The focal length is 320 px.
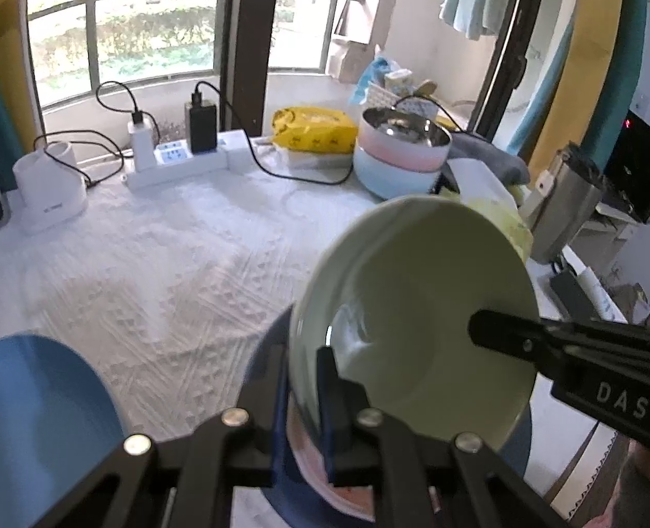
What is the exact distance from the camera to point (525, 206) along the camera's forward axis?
36.6cm

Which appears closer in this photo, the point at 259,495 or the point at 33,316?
the point at 259,495

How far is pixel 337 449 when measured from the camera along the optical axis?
70mm

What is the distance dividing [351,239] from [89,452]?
219 mm

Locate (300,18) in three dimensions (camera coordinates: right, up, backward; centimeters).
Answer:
(-12.5, 167.3, -168.8)

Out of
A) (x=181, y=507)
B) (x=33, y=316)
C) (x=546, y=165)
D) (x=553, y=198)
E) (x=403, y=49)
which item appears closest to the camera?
(x=181, y=507)

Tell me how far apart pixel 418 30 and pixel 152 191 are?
2.443m

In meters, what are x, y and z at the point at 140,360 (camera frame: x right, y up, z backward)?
(-0.143, -0.075, -0.209)

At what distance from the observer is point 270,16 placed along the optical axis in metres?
0.417

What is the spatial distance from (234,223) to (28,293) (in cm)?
24.4

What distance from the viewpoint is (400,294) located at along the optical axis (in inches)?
6.08

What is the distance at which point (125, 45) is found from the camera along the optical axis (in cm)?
121.0

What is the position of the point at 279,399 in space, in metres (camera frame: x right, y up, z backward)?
(-0.013, -0.039, -0.086)

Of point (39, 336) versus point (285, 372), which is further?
point (39, 336)

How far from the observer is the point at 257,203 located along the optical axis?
1.215 feet

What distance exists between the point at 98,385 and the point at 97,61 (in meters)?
1.918

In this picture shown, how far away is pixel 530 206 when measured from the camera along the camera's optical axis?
0.357 meters

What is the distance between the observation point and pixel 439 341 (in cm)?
15.6

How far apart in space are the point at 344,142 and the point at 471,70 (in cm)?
217.2

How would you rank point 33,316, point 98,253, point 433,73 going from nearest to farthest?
point 33,316 → point 98,253 → point 433,73

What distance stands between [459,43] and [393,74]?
2186 millimetres

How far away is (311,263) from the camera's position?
0.316 meters

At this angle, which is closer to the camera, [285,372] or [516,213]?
[285,372]
